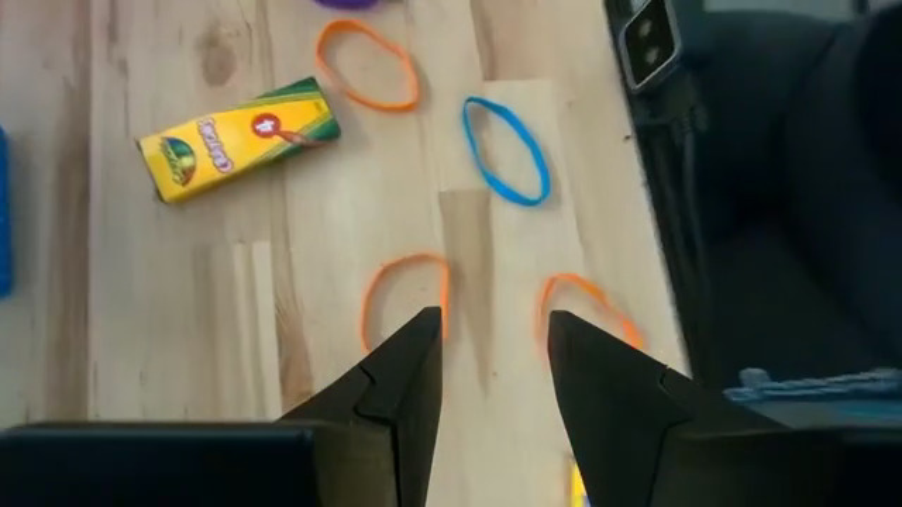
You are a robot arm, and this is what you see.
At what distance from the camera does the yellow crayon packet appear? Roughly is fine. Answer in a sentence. In this image, the depth of the yellow crayon packet is roughly 24 centimeters.
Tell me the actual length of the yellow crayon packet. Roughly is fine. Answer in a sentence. The estimate for the length of the yellow crayon packet is 10 centimeters.
